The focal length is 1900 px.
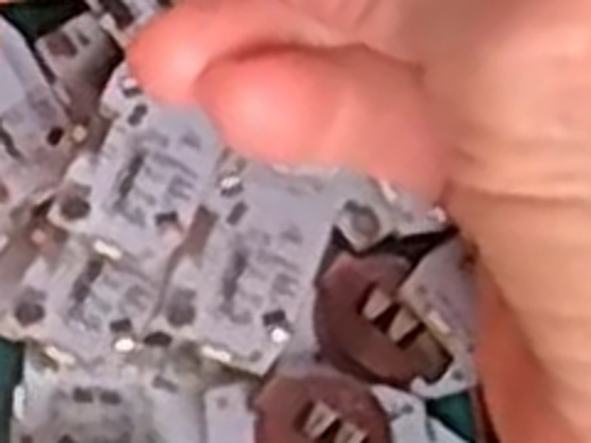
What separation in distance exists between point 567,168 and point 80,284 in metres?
0.081

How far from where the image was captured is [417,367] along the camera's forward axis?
0.870 feet

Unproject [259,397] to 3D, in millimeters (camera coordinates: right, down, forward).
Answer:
(-5, 24, 255)

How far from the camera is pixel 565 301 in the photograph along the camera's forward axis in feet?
0.669

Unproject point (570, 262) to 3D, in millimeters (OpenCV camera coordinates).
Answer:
(29, 4, 203)

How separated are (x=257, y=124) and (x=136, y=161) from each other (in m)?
0.034

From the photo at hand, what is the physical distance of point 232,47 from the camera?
22.9 cm

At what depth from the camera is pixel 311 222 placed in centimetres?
26.3

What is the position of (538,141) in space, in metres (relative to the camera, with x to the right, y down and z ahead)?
(0.025, -0.008, 0.203)

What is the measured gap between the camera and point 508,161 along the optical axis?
0.205 meters

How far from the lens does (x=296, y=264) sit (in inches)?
10.27

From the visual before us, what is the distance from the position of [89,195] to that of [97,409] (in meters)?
0.029

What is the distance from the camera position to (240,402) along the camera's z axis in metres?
0.257

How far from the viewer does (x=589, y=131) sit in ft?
0.661

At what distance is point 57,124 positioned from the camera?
0.884ft
